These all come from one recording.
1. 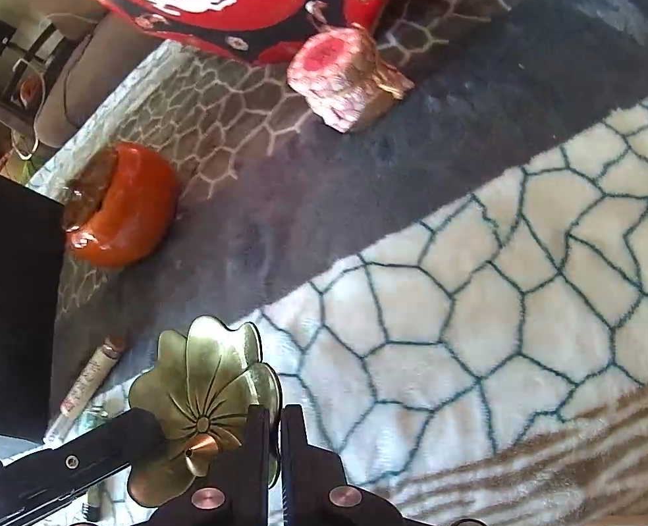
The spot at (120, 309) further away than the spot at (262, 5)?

Yep.

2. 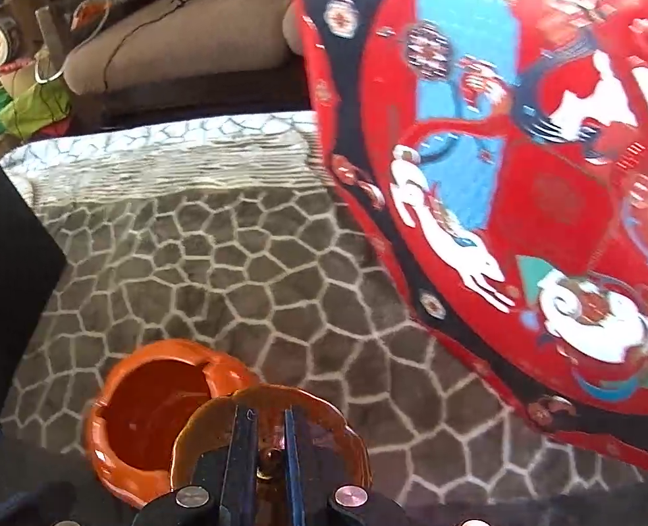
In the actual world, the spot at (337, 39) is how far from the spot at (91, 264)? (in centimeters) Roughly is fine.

Best guess: 26 centimetres.

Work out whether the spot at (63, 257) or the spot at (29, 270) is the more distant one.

That's the spot at (63, 257).

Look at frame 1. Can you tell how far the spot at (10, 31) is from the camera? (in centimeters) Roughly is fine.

The depth is 112 centimetres.

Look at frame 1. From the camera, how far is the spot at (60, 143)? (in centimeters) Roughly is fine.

Approximately 102 centimetres.

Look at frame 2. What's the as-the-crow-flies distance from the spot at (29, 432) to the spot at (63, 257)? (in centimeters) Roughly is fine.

roughly 15 centimetres

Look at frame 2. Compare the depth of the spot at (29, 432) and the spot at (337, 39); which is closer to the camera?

The spot at (337, 39).

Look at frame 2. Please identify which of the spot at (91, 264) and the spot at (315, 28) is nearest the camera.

The spot at (315, 28), it seems.

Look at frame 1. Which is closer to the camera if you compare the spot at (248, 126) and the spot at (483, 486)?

The spot at (483, 486), I think.

